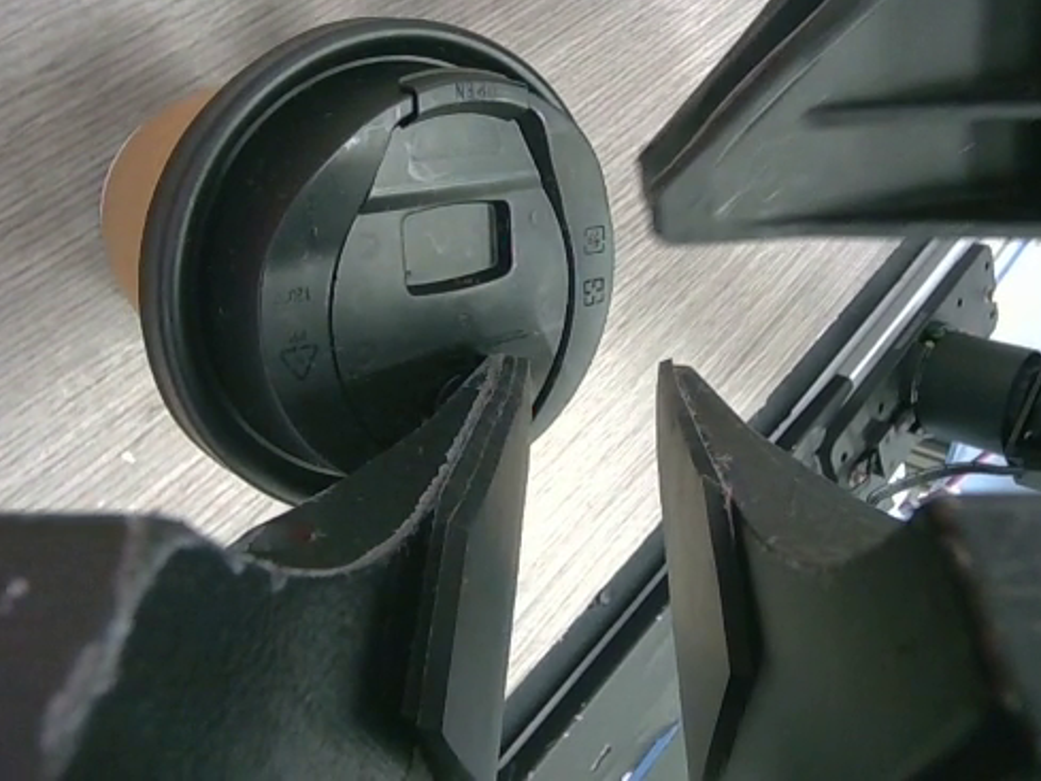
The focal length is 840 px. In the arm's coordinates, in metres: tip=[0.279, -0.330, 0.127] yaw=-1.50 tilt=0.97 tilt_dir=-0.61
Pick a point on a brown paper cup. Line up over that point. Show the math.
Brown paper cup: at (139, 164)
Going straight down, the gripper lands at: (546, 363)
Error right in the picture: about -0.044 m
Error up in the picture: about 0.035 m
Picture right, in the arm's axes = (cos(yaw), sin(yaw)) = (cos(-1.50), sin(-1.50)) = (0.071, -0.997)
Picture up, in the arm's axes = (-sin(yaw), cos(yaw)) = (0.997, 0.071)
Move = error right * picture right + error up * picture up = -0.044 * (0.071, -0.997) + 0.035 * (0.997, 0.071) = (0.032, 0.046) m
New position = tip + move = (0.279, -0.330) + (0.032, 0.046) = (0.311, -0.284) m
Length of the move = sqrt(0.032^2 + 0.046^2) = 0.056 m
Lined up to begin with (within 0.02 m)? 0.056 >= 0.02, so no
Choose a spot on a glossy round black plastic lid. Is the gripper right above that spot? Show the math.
Glossy round black plastic lid: at (379, 215)
Going straight down, the gripper lands at: (546, 363)
Error right in the picture: about -0.034 m
Error up in the picture: about 0.030 m
Picture right, in the arm's axes = (cos(yaw), sin(yaw)) = (cos(-1.50), sin(-1.50)) = (0.071, -0.997)
Picture up, in the arm's axes = (-sin(yaw), cos(yaw)) = (0.997, 0.071)
Move = error right * picture right + error up * picture up = -0.034 * (0.071, -0.997) + 0.030 * (0.997, 0.071) = (0.027, 0.036) m
New position = tip + move = (0.279, -0.330) + (0.027, 0.036) = (0.306, -0.294) m
Length of the move = sqrt(0.027^2 + 0.036^2) = 0.045 m
Lined up (within 0.02 m)? 0.045 >= 0.02, so no
